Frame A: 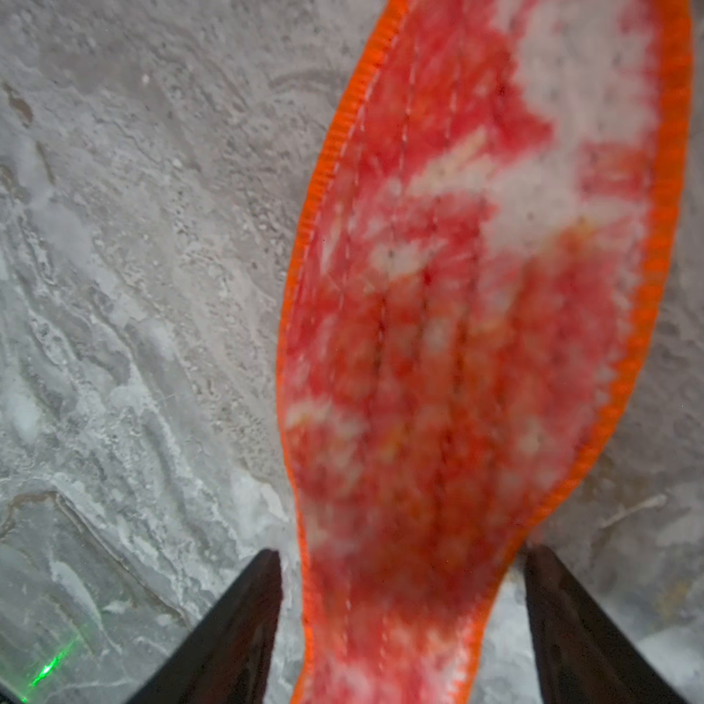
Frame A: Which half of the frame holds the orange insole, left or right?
Right.
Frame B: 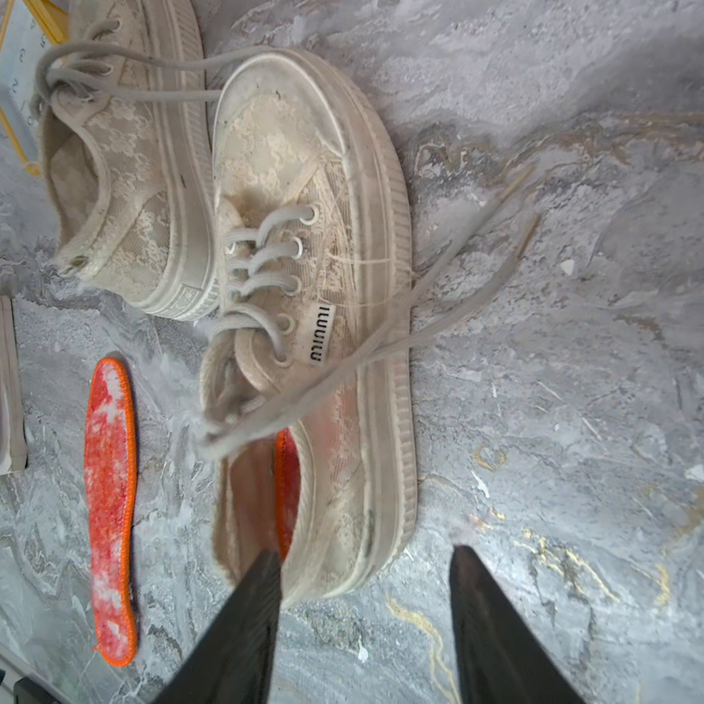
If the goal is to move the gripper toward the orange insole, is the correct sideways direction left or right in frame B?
Left.
